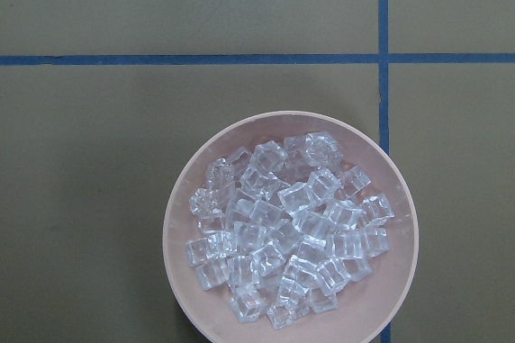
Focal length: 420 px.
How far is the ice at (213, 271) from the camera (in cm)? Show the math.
True size ≈ 2.7 cm
Edge pixels: (198, 278), (226, 267)
Size in pixels = √((226 − 198)² + (278 − 267)²) = 30 px
Distance = focal length × true size / size in pixels = 420 × 2.7 / 30 = 37.8 cm
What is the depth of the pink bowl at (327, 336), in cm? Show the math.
True size ≈ 20.0 cm
Edge pixels: (163, 236), (417, 236)
Size in pixels = 417 − 163 = 254 px
Distance = focal length × true size / size in pixels = 420 × 20.0 / 254 = 33.1 cm
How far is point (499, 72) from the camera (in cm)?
42.6
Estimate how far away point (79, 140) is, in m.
0.426
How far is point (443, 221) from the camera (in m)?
0.423
